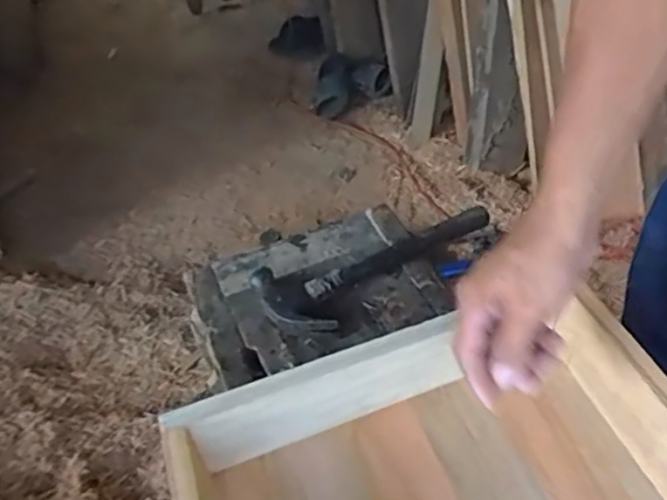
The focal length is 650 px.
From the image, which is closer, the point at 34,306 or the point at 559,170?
the point at 559,170

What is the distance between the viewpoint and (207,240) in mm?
1508

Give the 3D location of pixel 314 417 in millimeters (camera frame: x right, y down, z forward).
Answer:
(-15, 143, 552)

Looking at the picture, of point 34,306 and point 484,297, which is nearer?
point 484,297

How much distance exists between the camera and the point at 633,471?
503 millimetres

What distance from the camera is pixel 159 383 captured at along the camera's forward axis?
3.819 ft

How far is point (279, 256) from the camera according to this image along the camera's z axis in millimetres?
778

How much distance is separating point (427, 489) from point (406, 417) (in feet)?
0.224

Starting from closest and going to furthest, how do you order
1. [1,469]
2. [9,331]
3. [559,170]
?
1. [559,170]
2. [1,469]
3. [9,331]

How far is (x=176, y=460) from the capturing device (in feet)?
1.581

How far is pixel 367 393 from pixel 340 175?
42.51 inches

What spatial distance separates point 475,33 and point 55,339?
105.2 centimetres

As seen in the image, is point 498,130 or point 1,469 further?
point 498,130

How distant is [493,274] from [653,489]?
0.250m

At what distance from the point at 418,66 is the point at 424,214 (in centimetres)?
39.4

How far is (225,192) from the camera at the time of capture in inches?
63.88

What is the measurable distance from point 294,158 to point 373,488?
1228 mm

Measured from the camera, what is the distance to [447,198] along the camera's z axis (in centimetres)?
147.7

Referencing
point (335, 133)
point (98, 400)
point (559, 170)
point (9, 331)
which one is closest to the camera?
point (559, 170)

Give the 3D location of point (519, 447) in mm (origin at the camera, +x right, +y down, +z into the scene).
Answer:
(158, 168, 529)

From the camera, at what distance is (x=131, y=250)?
151.6 centimetres

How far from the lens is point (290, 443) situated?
1.858ft

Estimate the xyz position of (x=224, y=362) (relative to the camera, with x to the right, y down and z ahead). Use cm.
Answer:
(-10.8, 11.5, 67.5)
